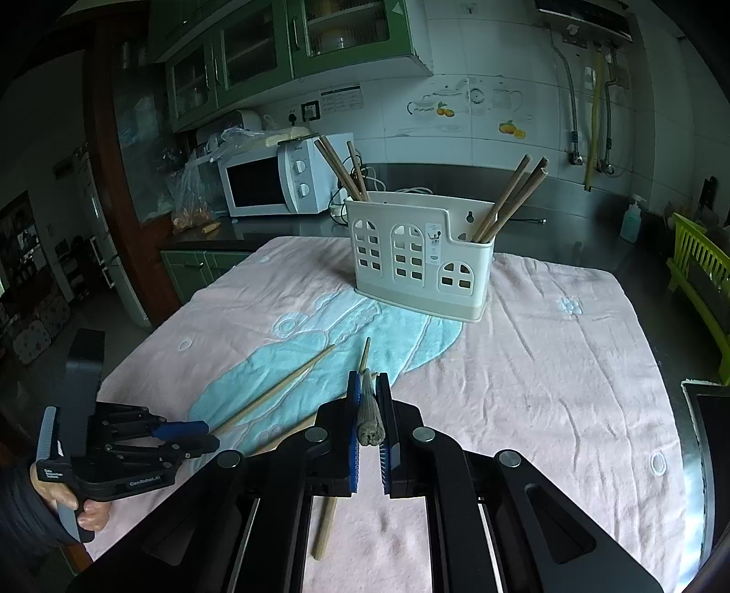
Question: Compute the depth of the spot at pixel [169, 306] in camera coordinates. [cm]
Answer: 114.5

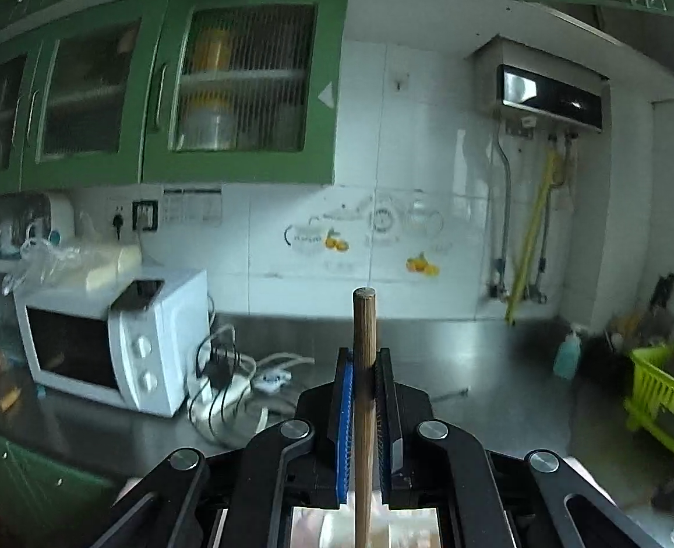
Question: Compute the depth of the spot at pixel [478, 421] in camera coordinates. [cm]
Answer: 70.8

